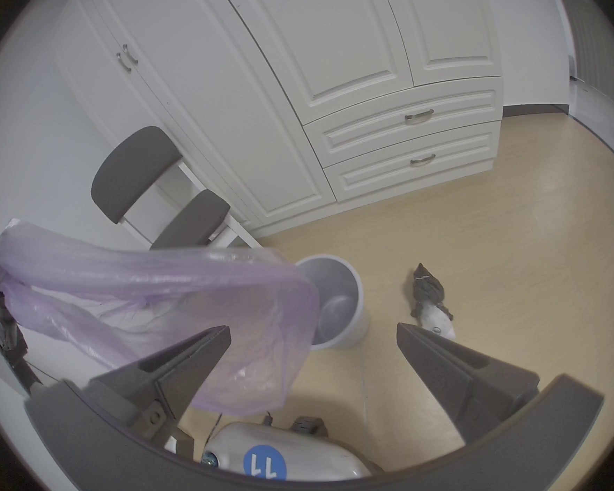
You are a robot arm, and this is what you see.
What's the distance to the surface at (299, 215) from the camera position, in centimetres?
About 88.3 centimetres
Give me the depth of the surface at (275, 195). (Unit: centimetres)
About 78.5 centimetres
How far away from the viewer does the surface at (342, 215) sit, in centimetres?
About 85.5 centimetres
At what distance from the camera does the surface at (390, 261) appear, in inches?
About 24.1 inches
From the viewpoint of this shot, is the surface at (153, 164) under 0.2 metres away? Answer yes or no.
No
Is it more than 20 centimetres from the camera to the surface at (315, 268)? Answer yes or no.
Yes
